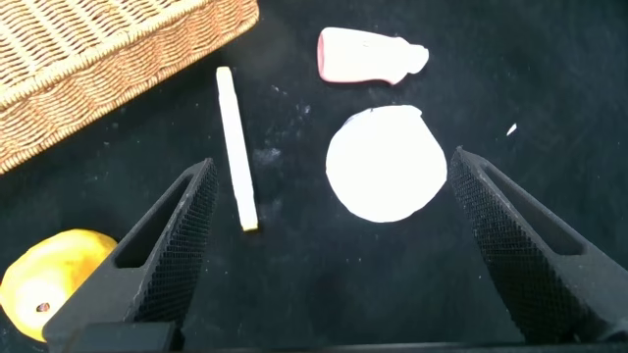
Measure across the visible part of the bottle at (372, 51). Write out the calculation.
Real size ≈ 4.9 cm
Edge pixels: (371, 80), (373, 33)
Size in pixels = √((373 − 371)² + (80 − 33)²) = 47 px
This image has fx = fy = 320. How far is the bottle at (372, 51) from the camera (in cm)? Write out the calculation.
Depth = focal length × real size ÷ size in pixels = 320 × 4.9 ÷ 47 = 33.4 cm
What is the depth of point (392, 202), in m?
0.264
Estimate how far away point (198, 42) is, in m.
0.285
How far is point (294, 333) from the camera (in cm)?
25.1
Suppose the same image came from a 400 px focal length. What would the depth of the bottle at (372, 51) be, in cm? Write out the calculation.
Depth = focal length × real size ÷ size in pixels = 400 × 4.9 ÷ 47 = 41.7 cm
